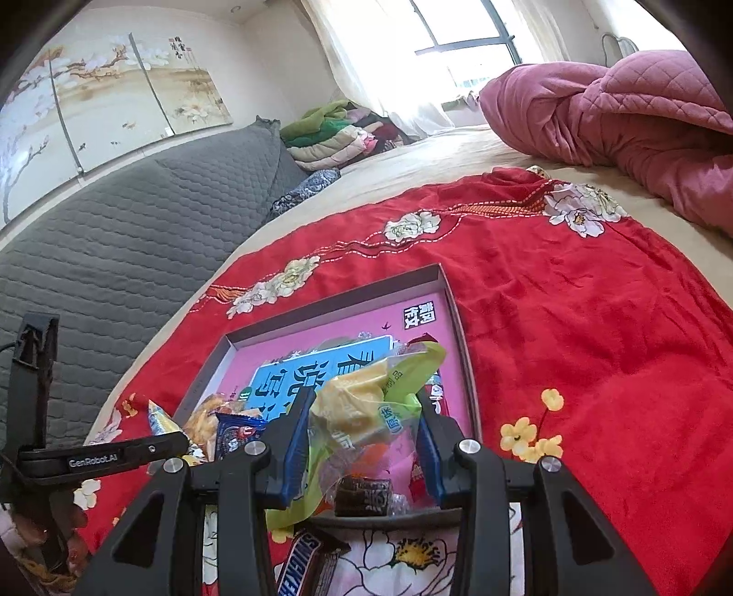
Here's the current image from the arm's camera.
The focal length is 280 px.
Measured from the camera, is pixel x=559, y=117 farther than pixel x=405, y=536? Return a boolean.
=> true
Measured from the camera, is pixel x=351, y=170 farther than the dark wrapped candy at pixel x=364, y=498? Return a boolean.
=> true
Measured from the camera, is pixel x=366, y=128 farther than pixel x=308, y=342? Return a boolean.
=> true
Measured from the camera, is pixel x=184, y=466 farther than pixel x=525, y=281? Return a boolean.
=> false
